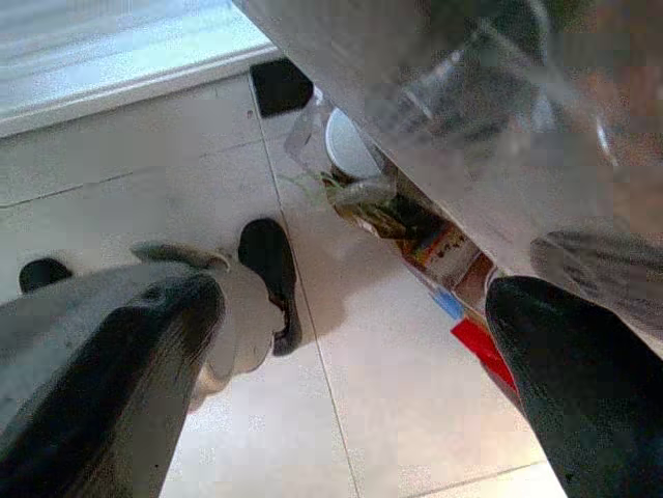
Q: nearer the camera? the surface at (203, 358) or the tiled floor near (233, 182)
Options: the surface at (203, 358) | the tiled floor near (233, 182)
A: the surface at (203, 358)
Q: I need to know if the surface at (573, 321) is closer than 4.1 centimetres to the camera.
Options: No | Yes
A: No
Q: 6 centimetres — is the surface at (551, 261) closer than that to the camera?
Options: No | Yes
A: No
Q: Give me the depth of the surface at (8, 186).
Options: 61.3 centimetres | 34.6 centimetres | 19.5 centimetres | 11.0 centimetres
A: 61.3 centimetres
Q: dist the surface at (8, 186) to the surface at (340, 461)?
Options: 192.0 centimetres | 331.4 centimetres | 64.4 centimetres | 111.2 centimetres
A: 64.4 centimetres
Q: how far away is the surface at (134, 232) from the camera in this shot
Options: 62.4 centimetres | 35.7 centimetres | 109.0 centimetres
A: 62.4 centimetres
